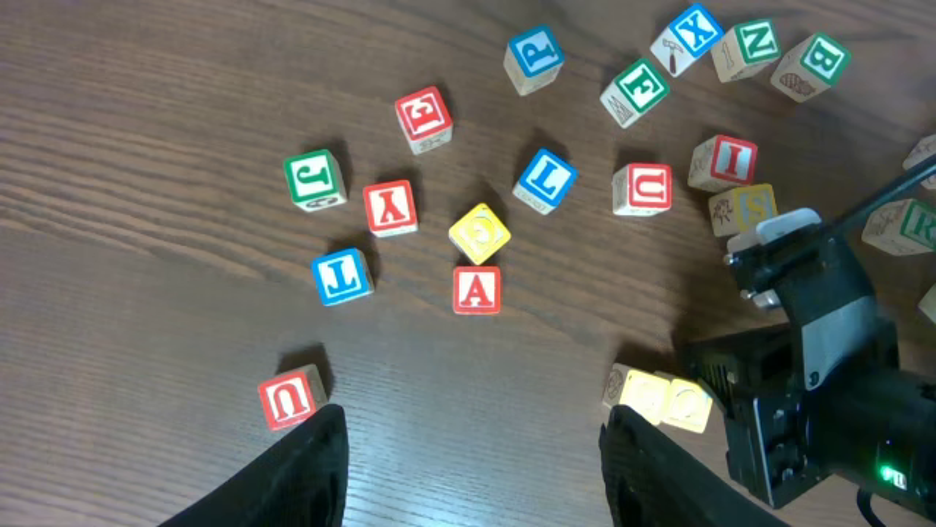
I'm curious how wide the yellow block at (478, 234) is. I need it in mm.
31 millimetres
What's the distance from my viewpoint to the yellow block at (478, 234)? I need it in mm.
309 millimetres
